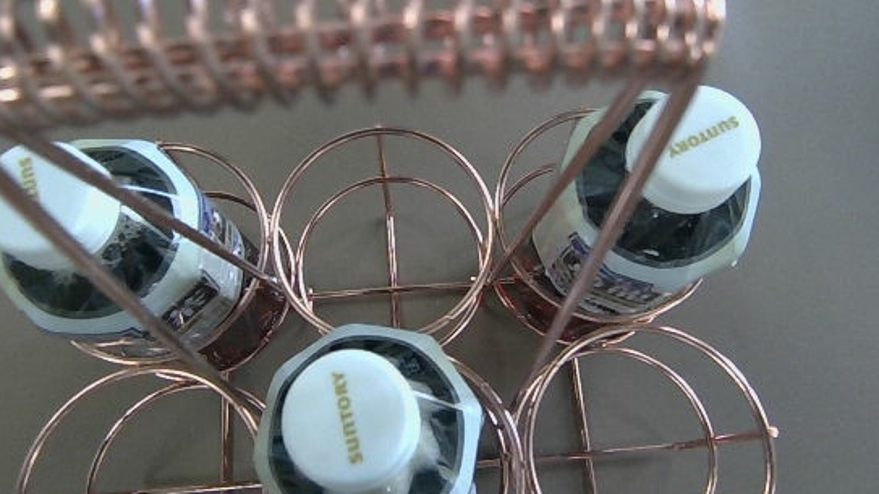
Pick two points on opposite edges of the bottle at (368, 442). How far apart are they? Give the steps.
Real span ≈ 5.1 cm
Endpoints: (261, 430), (475, 455)
Apparent span = sqrt((475 - 261)^2 + (455 - 430)^2) = 215 px
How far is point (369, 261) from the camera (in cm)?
40.1
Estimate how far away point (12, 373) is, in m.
0.38
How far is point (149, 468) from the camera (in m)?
0.36
